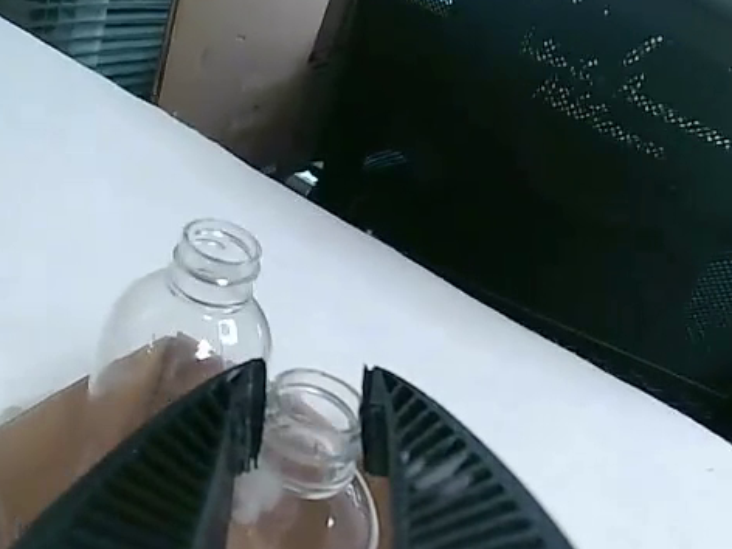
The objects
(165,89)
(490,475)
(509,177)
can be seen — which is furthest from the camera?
(165,89)

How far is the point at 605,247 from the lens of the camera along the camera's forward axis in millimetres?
534

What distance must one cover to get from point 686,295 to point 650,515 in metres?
0.245

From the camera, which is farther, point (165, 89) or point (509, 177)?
point (165, 89)

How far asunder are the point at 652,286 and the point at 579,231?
0.225 ft

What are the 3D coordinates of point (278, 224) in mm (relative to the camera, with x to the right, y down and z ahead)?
(-54, -31, 428)

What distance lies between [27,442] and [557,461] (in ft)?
0.796

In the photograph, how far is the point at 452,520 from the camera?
92 millimetres

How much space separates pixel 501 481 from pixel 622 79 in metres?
0.419

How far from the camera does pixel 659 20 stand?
1.419 ft

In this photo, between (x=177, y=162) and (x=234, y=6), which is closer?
(x=177, y=162)

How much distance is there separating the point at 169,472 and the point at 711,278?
504 millimetres

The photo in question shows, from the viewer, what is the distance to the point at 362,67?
0.562 m

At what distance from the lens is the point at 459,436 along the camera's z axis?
11.0cm

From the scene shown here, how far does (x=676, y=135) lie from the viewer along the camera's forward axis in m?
0.465

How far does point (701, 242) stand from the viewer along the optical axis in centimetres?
50.5

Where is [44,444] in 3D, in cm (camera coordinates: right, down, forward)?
(-9.2, 4.9, 19.7)

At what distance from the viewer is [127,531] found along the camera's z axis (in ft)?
0.292

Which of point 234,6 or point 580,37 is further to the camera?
point 234,6

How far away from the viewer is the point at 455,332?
0.404 meters

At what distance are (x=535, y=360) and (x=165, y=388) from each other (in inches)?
11.17

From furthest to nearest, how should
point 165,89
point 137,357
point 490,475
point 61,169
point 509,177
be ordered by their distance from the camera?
point 165,89
point 509,177
point 61,169
point 137,357
point 490,475

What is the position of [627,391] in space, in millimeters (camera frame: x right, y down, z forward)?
(154, 69, 422)
